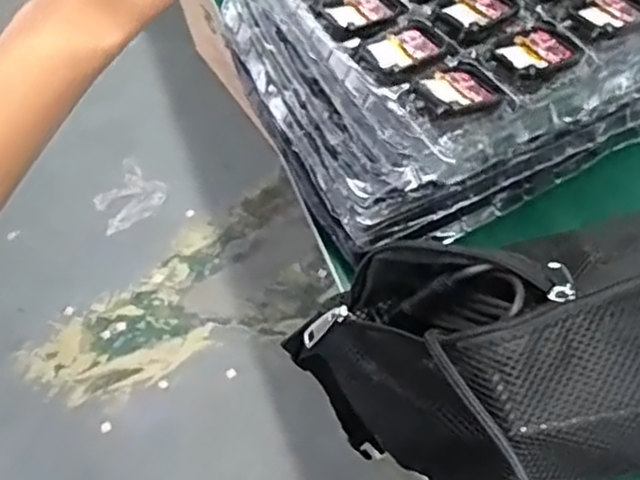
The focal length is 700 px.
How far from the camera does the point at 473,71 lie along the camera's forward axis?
0.381m

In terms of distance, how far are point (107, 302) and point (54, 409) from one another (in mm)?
204

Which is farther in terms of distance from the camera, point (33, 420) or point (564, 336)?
point (33, 420)

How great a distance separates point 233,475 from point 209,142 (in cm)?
63.6

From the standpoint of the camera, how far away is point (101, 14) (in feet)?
1.155

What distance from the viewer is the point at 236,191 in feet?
4.563

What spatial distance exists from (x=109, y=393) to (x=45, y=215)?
1.248ft

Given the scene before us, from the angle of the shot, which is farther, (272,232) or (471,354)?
(272,232)

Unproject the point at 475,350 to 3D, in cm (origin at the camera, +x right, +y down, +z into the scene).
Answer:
(7.4, 5.3, 32.8)

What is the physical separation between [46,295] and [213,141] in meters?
0.423

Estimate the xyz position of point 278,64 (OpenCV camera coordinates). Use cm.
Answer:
(-3.0, -12.7, 51.3)

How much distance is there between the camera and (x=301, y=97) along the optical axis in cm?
48.5

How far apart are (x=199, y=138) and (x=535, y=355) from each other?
1.167 m

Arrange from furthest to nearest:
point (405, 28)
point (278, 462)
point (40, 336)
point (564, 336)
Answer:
point (40, 336) > point (278, 462) > point (405, 28) > point (564, 336)

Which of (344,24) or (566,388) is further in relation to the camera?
(344,24)

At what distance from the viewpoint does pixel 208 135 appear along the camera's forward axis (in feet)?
4.605

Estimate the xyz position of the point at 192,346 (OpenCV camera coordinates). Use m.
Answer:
(-0.220, 0.186, 1.251)

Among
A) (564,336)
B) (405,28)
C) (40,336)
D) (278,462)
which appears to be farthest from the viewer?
(40,336)

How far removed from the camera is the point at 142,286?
1326mm

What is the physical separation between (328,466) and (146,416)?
1.032 ft

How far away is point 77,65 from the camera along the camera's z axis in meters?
0.366

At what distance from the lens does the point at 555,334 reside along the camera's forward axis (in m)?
0.326

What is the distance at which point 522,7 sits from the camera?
402 mm
